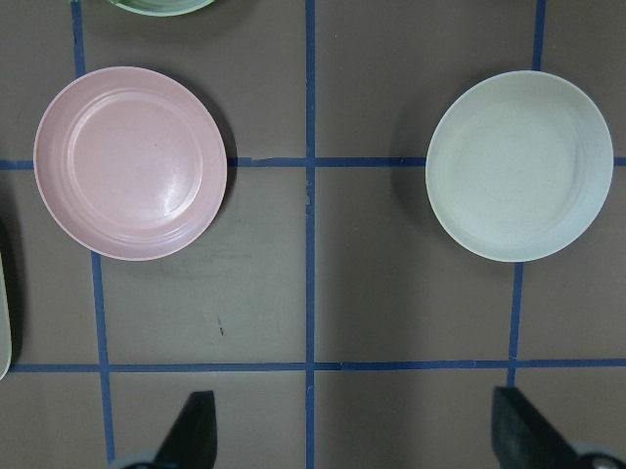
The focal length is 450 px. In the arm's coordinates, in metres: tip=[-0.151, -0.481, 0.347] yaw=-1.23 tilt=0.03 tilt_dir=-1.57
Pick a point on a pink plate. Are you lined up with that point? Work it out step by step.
Pink plate: at (129, 156)
Going straight down, the gripper lands at: (320, 248)
Gap right in the picture ≈ -0.206 m
Gap up in the picture ≈ 0.106 m
Picture right, in the arm's axes = (cos(yaw), sin(yaw)) = (cos(-1.23), sin(-1.23)) = (0.334, -0.942)
Picture up, in the arm's axes = (-sin(yaw), cos(yaw)) = (0.942, 0.334)
Move = gap right · picture right + gap up · picture up = -0.206 · (0.334, -0.942) + 0.106 · (0.942, 0.334) = (0.031, 0.229) m
Target = tip + move = (-0.151, -0.481) + (0.031, 0.229) = (-0.120, -0.252) m
Length of the move = √(0.031² + 0.229²) = 0.231 m
Lined up (within 0.02 m)? 0.231 ≥ 0.02, so no
